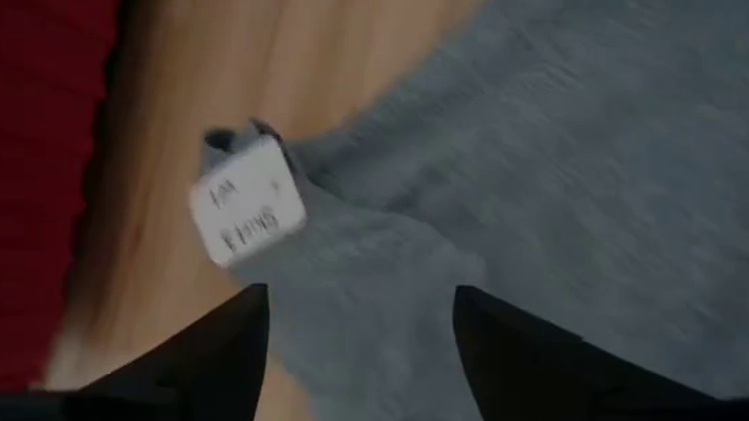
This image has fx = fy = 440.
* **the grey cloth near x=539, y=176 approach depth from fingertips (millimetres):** 81
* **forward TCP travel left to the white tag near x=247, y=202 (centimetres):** 12
